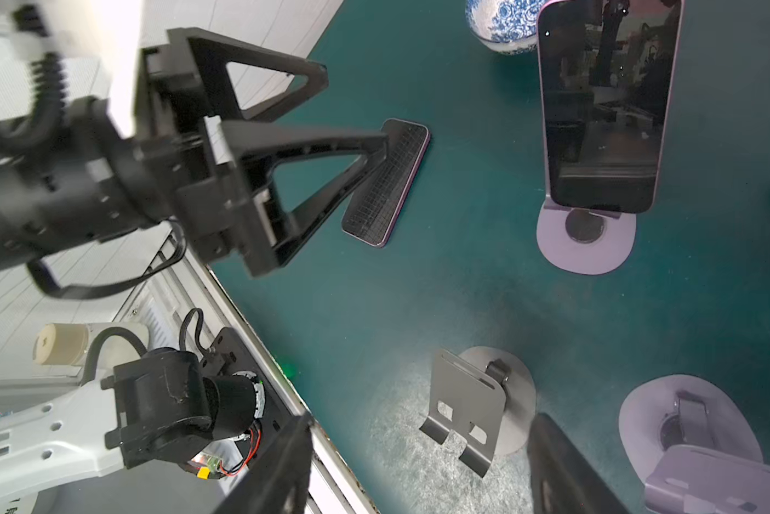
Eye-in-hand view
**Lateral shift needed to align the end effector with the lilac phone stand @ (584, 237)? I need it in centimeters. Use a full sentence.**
The arm's lateral step to align the jaws with the lilac phone stand @ (584, 237) is 15.3 cm to the right.

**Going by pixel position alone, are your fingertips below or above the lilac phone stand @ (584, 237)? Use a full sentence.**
The fingertips appear below the lilac phone stand @ (584, 237) in the photo.

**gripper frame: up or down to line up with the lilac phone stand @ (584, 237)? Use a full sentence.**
To aim directly at the lilac phone stand @ (584, 237), the end effector must shift, in its own frame, down.

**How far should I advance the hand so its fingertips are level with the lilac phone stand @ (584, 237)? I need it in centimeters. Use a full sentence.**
The remaining forward travel before the fingers are even with the lilac phone stand @ (584, 237) is 23.2 cm.

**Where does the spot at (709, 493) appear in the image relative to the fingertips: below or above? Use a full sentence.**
In the image, the spot at (709, 493) is below the fingertips.

